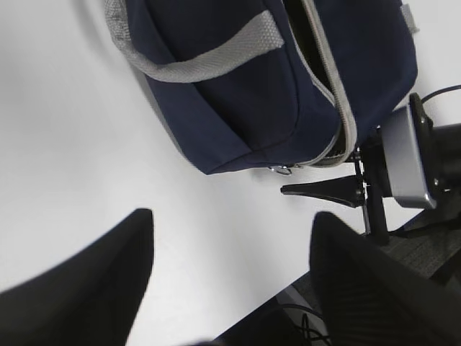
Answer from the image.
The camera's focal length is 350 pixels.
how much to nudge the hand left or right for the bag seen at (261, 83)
right 0.016 metres
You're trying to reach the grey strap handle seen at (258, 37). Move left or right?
right
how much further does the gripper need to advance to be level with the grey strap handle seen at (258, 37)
0.106 metres
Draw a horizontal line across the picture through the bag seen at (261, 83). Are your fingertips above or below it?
below
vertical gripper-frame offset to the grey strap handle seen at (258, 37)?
up 0.066 metres
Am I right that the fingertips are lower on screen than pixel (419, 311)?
no
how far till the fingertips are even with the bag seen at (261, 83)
0.121 metres
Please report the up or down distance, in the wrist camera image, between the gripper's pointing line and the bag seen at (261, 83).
up 0.039 metres
